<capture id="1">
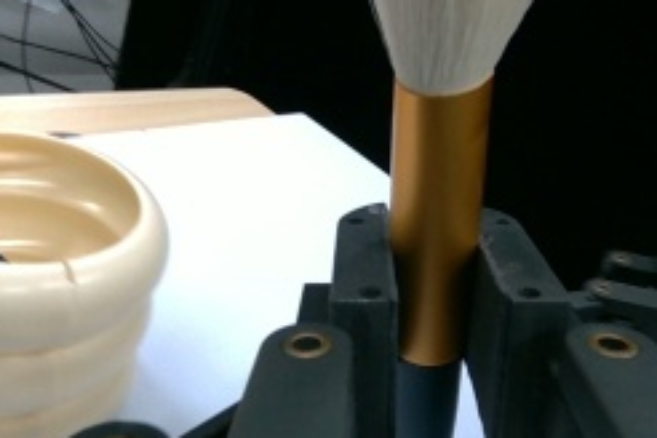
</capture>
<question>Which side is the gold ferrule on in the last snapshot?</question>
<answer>right</answer>
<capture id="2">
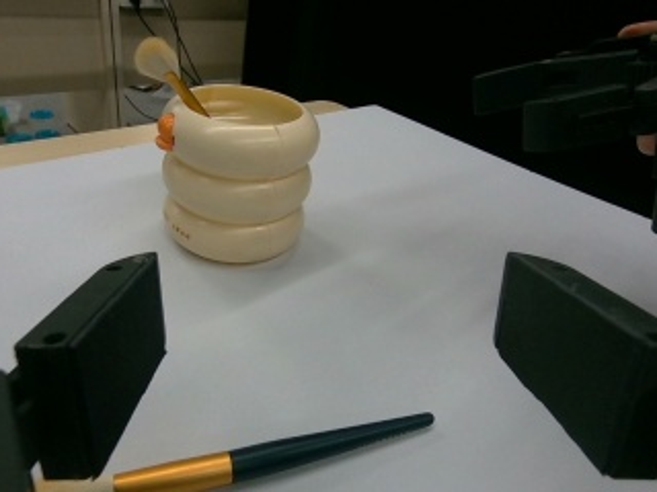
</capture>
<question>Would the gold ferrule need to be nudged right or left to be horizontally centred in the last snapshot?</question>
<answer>right</answer>
